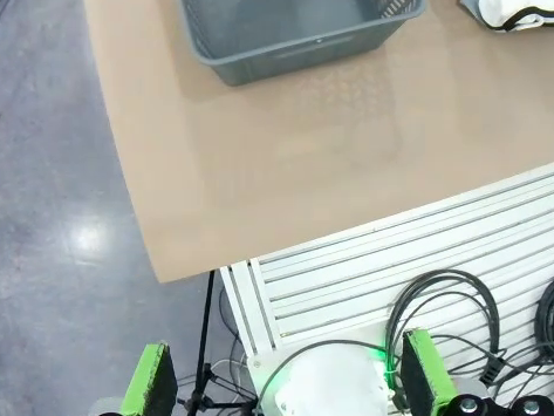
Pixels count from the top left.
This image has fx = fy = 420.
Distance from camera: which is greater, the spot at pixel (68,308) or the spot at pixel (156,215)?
the spot at pixel (68,308)
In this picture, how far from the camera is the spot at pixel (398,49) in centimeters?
47.0 centimeters
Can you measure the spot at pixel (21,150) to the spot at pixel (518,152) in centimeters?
153.2 centimeters
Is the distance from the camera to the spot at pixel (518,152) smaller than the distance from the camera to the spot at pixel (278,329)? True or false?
true
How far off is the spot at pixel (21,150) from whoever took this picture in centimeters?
135.6 centimeters
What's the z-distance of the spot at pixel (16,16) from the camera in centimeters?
132.2 centimeters
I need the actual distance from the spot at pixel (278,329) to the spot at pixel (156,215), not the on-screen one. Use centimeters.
27.6 centimeters
